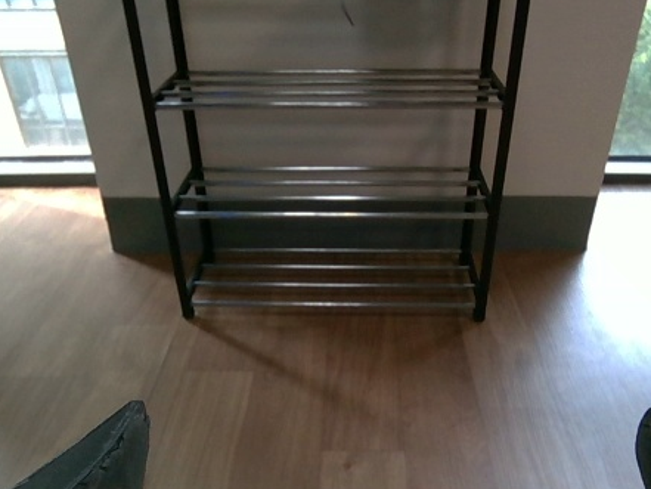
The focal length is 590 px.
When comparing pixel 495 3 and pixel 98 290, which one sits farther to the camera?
pixel 98 290

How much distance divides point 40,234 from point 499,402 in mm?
1034

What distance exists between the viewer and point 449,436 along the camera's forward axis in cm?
75.0

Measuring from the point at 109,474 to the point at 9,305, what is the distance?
1.11m

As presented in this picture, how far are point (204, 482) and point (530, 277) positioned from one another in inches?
27.47

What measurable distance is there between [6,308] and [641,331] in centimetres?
108.4

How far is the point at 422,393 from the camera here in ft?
2.70

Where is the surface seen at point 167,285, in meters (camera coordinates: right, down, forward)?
(-0.294, 0.078, 1.107)

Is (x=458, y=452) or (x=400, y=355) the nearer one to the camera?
(x=458, y=452)

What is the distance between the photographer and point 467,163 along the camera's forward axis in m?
1.04

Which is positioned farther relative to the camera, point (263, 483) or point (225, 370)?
point (225, 370)

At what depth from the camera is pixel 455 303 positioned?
1.00 m

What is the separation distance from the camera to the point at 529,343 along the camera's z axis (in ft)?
3.00

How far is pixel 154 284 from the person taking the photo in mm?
1113

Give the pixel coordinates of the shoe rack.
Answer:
(331, 86)

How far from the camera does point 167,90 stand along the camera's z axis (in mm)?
954

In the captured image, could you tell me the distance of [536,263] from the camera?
1.13m

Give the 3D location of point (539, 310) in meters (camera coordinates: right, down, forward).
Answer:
(0.368, 0.114, 0.992)
